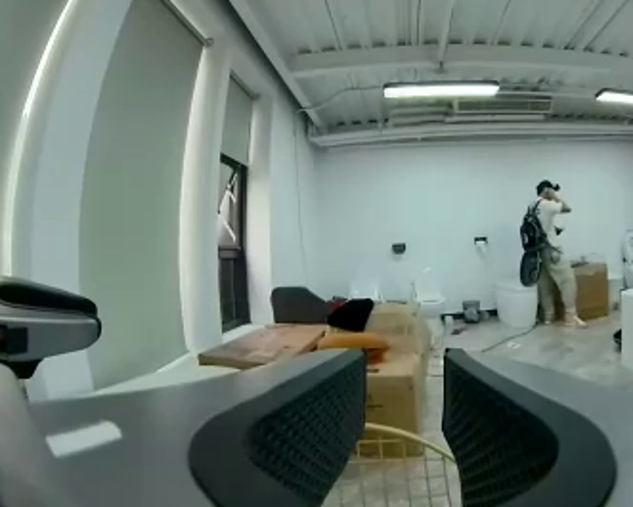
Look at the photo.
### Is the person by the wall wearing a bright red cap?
No, the cap is black.

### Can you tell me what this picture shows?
A robot gripper's view of a white room with cardboard boxes by the window, a toilet near the back wall, and someone standing on the right with a dark backpack.

### Quick one: depth of the person near (553, 247), in meters?
About 2.45 m

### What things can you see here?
Gripper jaws, cardboard boxes, wire basket, window, ceiling lights, toilet, person

### What distance separates the spot at pixel (463, 163) from the camera, in meters?
About 3.47 m

